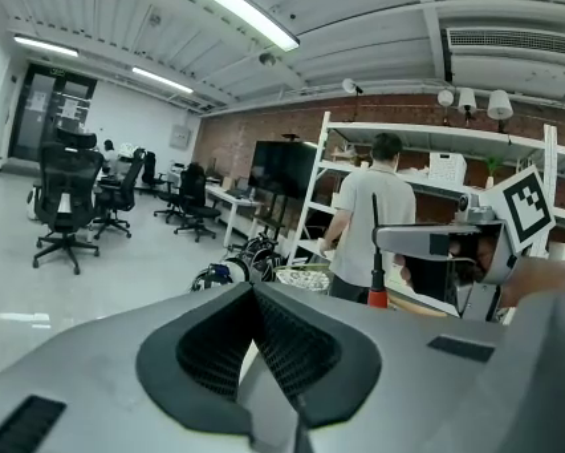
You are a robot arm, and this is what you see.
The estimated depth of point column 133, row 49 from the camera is 6 feet.
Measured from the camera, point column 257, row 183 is 9 feet away.
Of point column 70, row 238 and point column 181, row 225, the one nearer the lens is point column 70, row 238.
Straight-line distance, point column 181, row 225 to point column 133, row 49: 10 feet.
